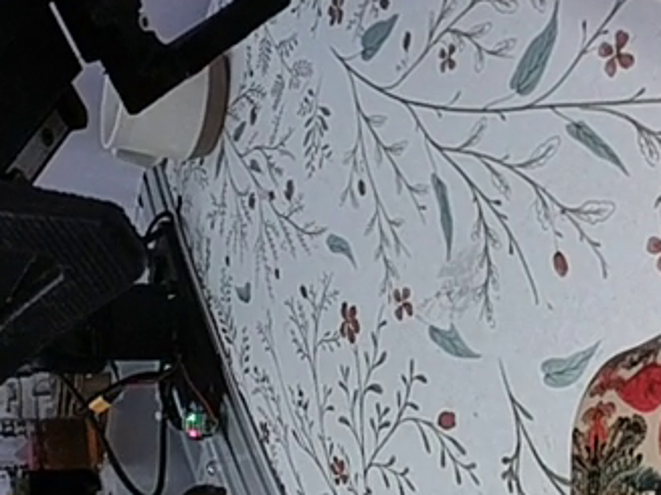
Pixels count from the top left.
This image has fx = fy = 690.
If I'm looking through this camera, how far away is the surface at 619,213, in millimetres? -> 191 millimetres
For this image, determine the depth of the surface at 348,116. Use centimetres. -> 33.7 centimetres
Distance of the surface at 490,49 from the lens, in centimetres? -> 24.3 centimetres
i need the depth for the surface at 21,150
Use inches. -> 7.6 inches
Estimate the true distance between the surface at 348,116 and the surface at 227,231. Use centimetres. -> 17.5 centimetres
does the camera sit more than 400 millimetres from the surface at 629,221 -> no
